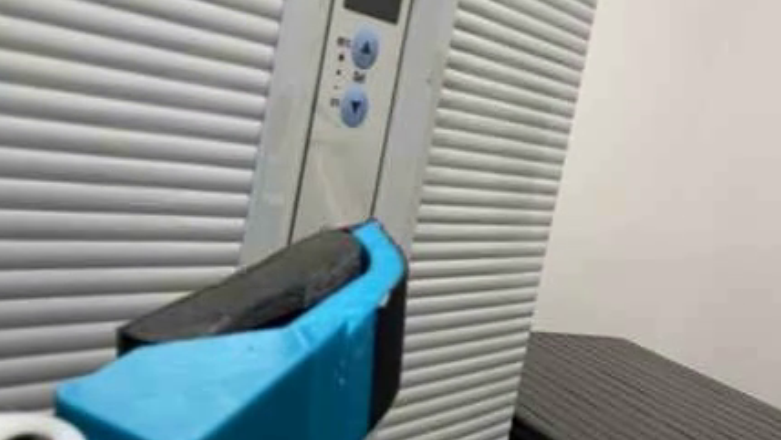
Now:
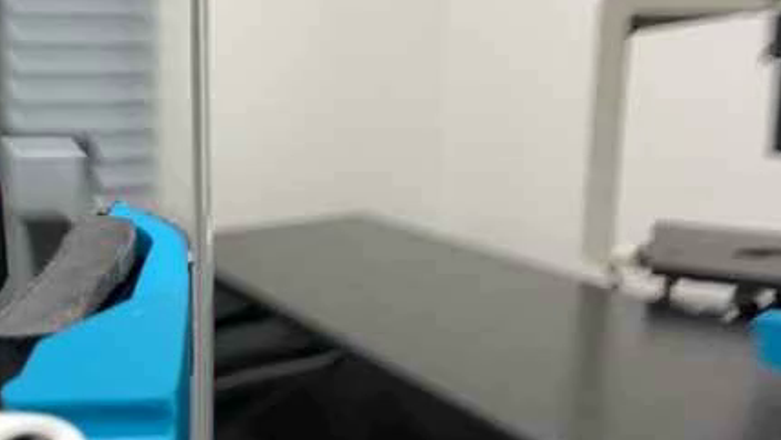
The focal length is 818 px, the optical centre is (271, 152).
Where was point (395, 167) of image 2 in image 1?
[631, 269]
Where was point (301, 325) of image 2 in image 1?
out of view
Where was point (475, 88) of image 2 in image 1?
[743, 192]
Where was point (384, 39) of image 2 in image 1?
[644, 116]
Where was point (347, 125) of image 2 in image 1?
[586, 210]
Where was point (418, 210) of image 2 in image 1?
[650, 327]
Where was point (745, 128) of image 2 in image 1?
out of view
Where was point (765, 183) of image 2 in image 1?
out of view
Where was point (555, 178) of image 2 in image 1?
out of view
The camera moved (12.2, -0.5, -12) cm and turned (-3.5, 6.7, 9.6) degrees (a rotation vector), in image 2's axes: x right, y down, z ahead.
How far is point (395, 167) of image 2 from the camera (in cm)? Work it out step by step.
Match in image 1: (631, 269)
Lens distortion: small
Corrected for the turn = (631, 269) rotated by (3.5, -6.7, -9.6) degrees = (530, 164)
Disparity in x = 530 − 395 = 135 px
Pixels from centre = 530 − 271 = 259 px
Depth = (focal length × move right − pixels from centre × move ahead) ÷ disparity = (818 × 12.2 − 259 × (-12)) ÷ 135 = (9979.6 − (-3108)) ÷ 135 = 13087.6 ÷ 135 = 96.9 cm
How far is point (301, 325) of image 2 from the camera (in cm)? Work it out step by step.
Match in image 1: out of view, so can't triangulate
Depth by eye ≈ 54.3 cm
